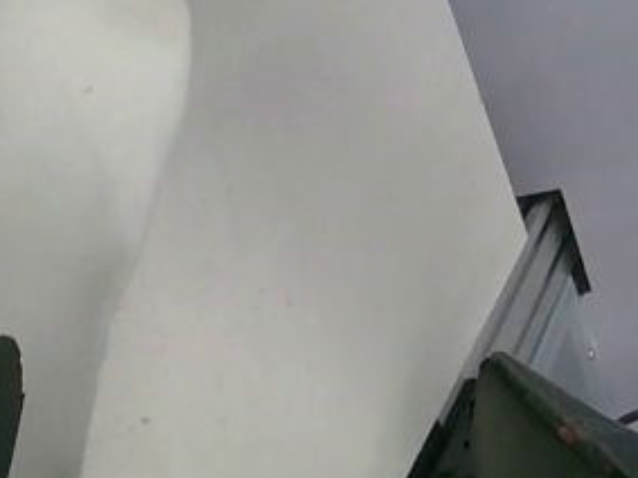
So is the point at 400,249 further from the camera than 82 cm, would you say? no
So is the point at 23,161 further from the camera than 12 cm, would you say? yes
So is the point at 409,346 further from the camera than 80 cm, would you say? no
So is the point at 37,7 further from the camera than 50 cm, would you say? no
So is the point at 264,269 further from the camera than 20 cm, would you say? yes
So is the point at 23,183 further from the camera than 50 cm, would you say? no
